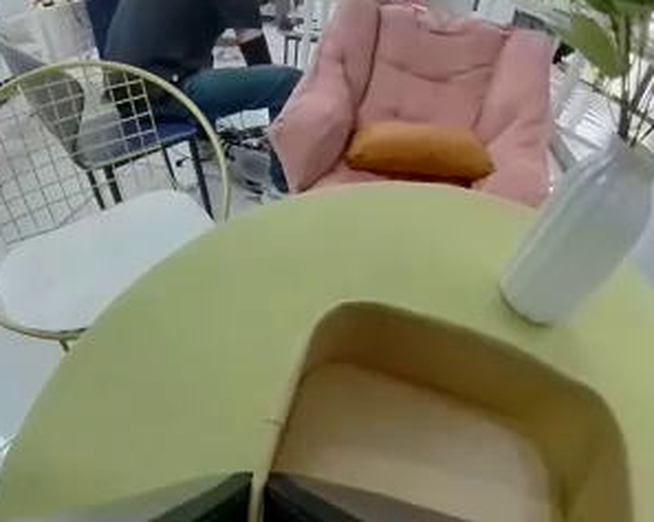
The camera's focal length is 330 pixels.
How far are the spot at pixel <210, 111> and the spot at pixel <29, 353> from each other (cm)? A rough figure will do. distance from the spot at pixel <210, 111> to the spot at pixel <29, 353> is roughly 97 centimetres
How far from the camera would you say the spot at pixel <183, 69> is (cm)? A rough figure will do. The range from the camera to the spot at pixel <183, 69> is 92 centimetres.
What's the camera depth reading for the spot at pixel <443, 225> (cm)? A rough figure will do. In camera coordinates, the spot at pixel <443, 225> has a depth of 27 centimetres.
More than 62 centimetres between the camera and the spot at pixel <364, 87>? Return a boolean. True
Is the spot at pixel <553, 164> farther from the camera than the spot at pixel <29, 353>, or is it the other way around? Of the two, the spot at pixel <553, 164> and the spot at pixel <29, 353>, the farther is the spot at pixel <553, 164>.
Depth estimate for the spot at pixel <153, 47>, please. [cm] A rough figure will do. Along the camera's viewing axis, the spot at pixel <153, 47> is 83 centimetres out.
